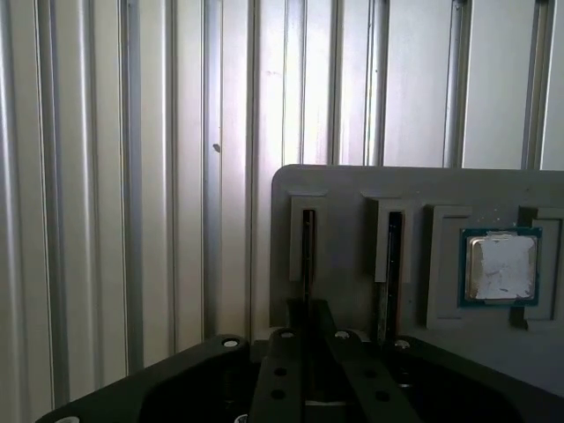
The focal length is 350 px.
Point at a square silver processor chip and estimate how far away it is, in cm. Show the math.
Location: (500, 257)
Endpoints: (465, 266), (535, 269)
Span in pixels = √((535 - 465)² + (269 - 266)²) = 70 px
Real span ≈ 3.2 cm
Distance from the camera = focal length · real span / span in pixels = 350 · 3.2 / 70 = 16.0 cm
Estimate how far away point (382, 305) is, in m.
0.16
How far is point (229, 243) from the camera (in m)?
0.17
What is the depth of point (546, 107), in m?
0.17
